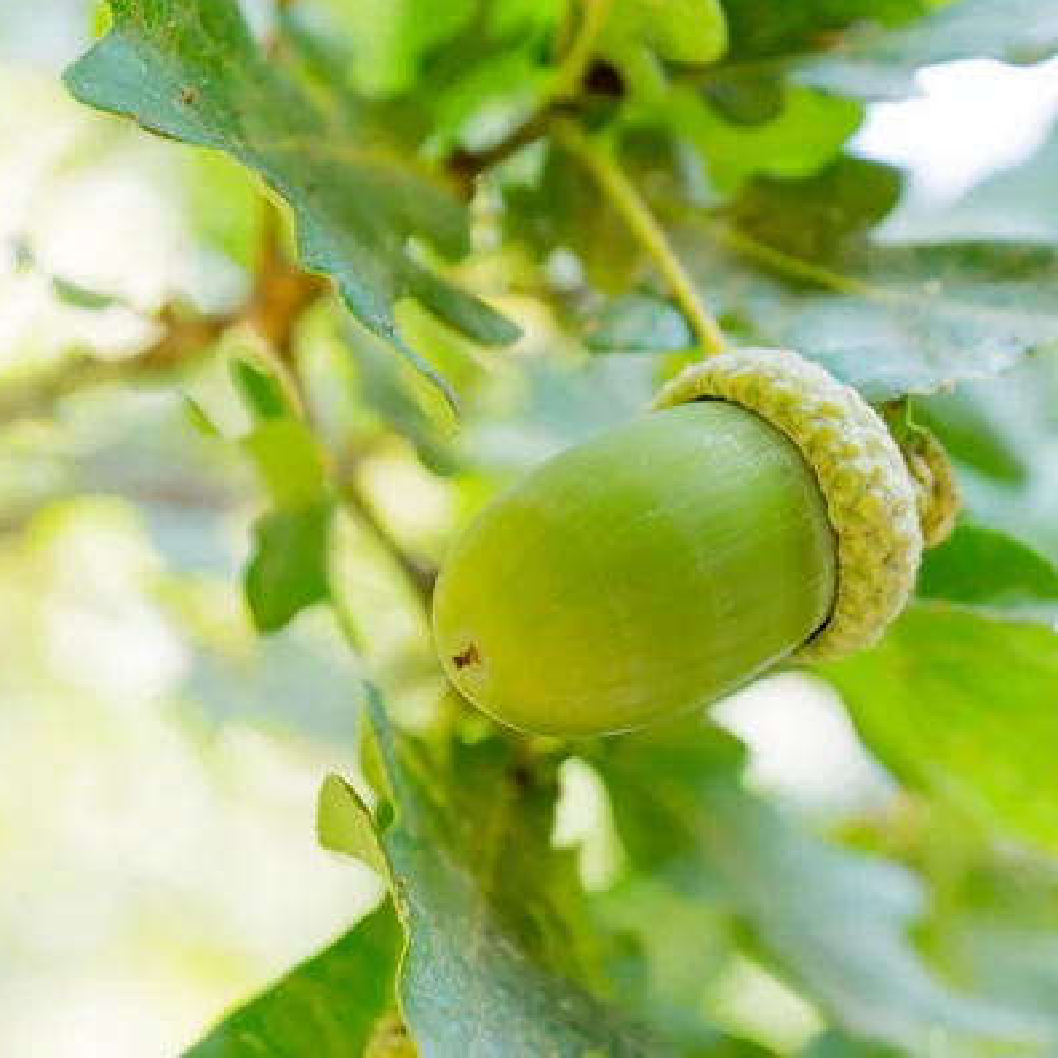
Which would the camera see as farther away: the spot at <570, 658> or the dark green leaf seen at <987, 295>?
dark green leaf seen at <987, 295>

Assess if the stem seen at <645, 231> is at a larger distance from the camera than the acorn seen at <685, 554>. Reply YES or NO.
YES

Which is farther from the spot the photo was taken from, the acorn cap or the spot at <575, 121>?
spot at <575, 121>

The spot at <514, 821> — depth in millimeters? Digits only.
147

